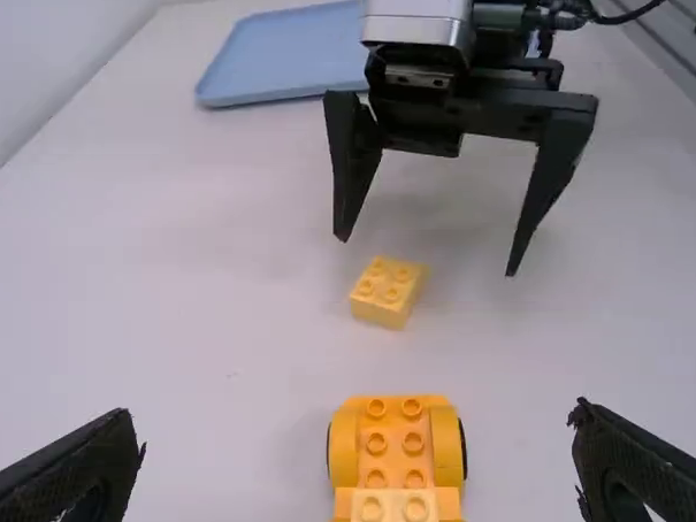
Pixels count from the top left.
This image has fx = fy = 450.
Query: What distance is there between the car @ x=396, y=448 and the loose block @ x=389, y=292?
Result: 91 mm or so.
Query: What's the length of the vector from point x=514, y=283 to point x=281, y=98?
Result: 332 mm
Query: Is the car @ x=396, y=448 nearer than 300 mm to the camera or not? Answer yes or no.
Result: yes
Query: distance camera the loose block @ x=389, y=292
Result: Around 257 mm.
